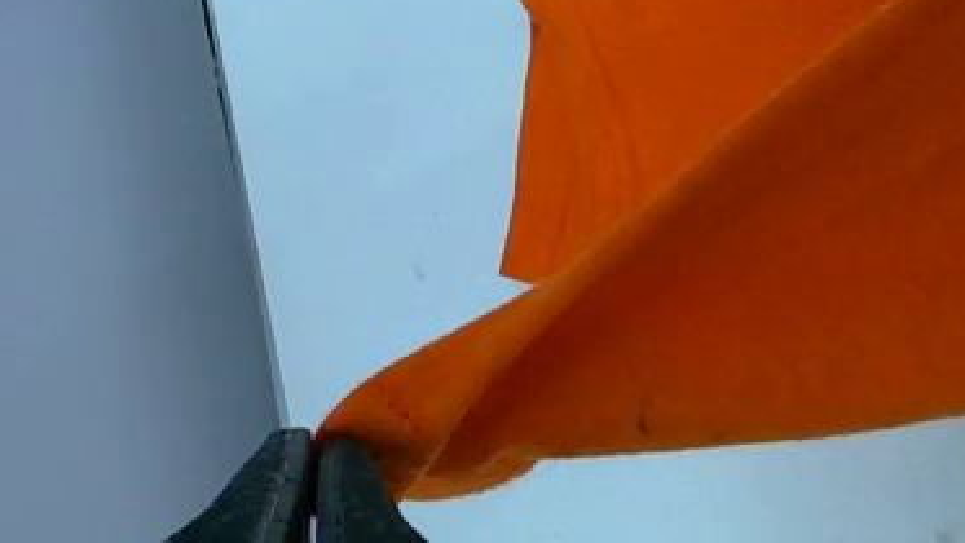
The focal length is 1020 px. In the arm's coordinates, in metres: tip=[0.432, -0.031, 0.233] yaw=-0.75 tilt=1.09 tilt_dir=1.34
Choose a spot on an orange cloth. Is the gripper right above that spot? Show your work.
Orange cloth: at (860, 159)
Where the gripper would land: (421, 434)
Error right in the picture ≈ 0.030 m
Error up in the picture ≈ 0.056 m
Picture right, in the arm's axes = (cos(yaw), sin(yaw)) = (cos(-0.75), sin(-0.75)) = (0.732, -0.682)
Picture up, in the arm's axes = (-sin(yaw), cos(yaw)) = (0.682, 0.732)
Move = error right * picture right + error up * picture up = 0.030 * (0.732, -0.682) + 0.056 * (0.682, 0.732) = (0.060, 0.021) m
Goal = tip + move = (0.432, -0.031) + (0.060, 0.021) = (0.492, -0.010) m
Distance to move = sqrt(0.060^2 + 0.021^2) = 0.064 m
Lined up (within 0.02 m)? 0.064 >= 0.02, so no
